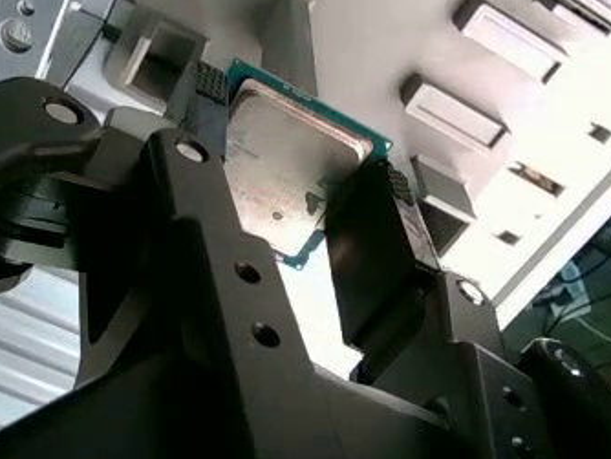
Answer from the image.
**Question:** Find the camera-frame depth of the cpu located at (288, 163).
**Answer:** ~15.2 centimeters.

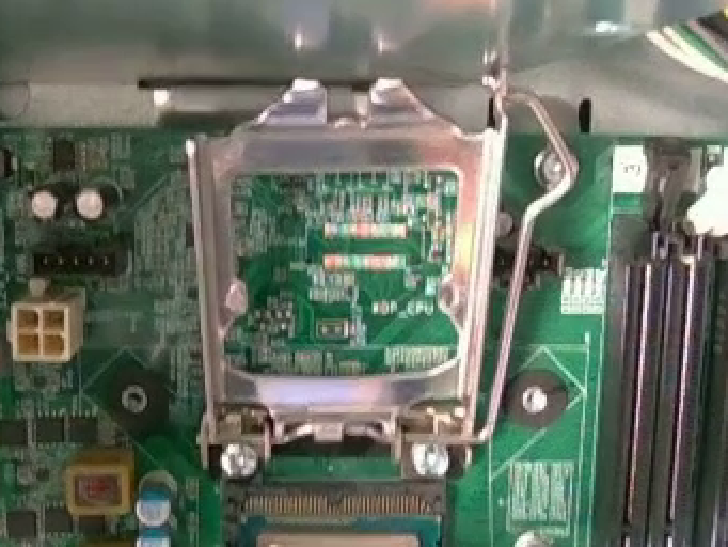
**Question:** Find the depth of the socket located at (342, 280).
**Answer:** ~15.4 centimeters.

